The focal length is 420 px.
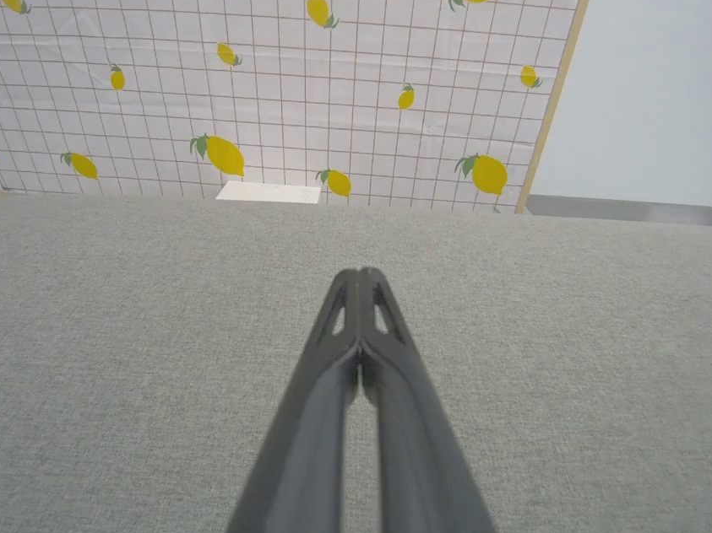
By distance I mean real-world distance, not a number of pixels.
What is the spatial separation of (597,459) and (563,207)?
1.076m

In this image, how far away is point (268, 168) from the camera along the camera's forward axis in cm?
92.3

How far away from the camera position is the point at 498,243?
383 mm

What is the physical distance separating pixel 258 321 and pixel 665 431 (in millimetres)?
246

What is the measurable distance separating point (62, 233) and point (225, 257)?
16.1 centimetres

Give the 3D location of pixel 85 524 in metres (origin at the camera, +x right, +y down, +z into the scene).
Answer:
(-0.117, 0.113, 0.173)

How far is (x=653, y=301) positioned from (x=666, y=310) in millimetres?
12

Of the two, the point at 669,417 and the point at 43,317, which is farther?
the point at 43,317

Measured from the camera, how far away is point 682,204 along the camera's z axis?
1140 mm

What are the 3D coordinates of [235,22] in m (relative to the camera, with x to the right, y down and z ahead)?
(-0.228, -0.461, 0.746)

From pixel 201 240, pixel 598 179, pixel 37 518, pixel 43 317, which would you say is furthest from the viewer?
pixel 598 179

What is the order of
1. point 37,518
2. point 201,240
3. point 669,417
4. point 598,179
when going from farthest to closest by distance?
point 598,179 → point 201,240 → point 669,417 → point 37,518

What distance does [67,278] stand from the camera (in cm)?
30.1

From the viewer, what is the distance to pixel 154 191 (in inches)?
38.18

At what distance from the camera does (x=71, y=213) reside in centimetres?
39.0

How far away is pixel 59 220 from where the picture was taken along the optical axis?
14.84 inches

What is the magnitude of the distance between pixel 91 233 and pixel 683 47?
1.203m

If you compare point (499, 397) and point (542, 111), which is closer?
point (499, 397)

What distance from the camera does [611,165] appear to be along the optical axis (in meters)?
1.071

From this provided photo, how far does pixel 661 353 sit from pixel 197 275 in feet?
1.081

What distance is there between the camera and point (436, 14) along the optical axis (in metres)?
0.738

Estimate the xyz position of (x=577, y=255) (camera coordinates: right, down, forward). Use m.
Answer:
(0.198, -0.011, 0.374)

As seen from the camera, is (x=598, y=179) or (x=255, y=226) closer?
(x=255, y=226)
